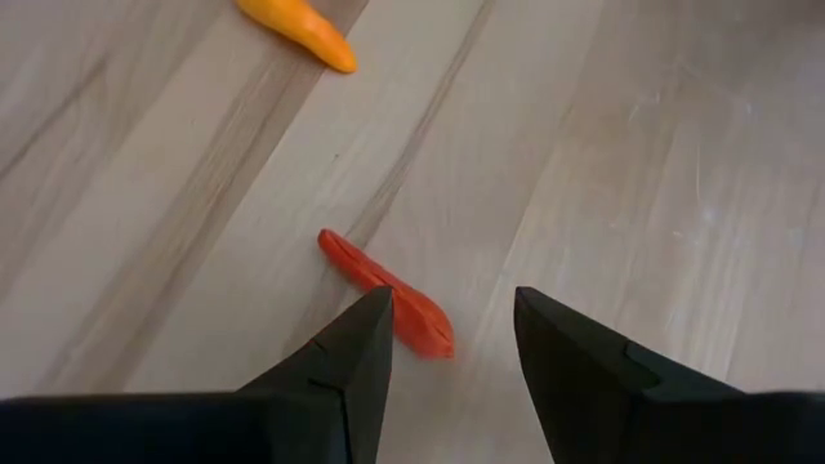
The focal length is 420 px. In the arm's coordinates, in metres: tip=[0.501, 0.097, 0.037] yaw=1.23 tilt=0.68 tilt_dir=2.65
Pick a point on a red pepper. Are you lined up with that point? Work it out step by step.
Red pepper: pixel (420, 321)
Where the gripper would land if lowered vertically: (437, 317)
Offset right in the image ≈ -0.006 m
Offset up in the image ≈ -0.002 m
Image right, in the arm's axes = (cos(yaw), sin(yaw)) = (cos(1.23), sin(1.23)) = (0.334, 0.942)
Image up, in the arm's axes = (-sin(yaw), cos(yaw)) = (-0.942, 0.334)
Move = offset right × image right + offset up × image up = -0.006 × (0.334, 0.942) + (-0.002) × (-0.942, 0.334) = (0.000, -0.006) m
Goal = tip + move = (0.501, 0.097) + (0.000, -0.006) = (0.501, 0.091) m
Length of the move = √(0.000² + (-0.006)²) = 0.006 m
Lined up (within 0.02 m)? 0.006 < 0.02, so yes
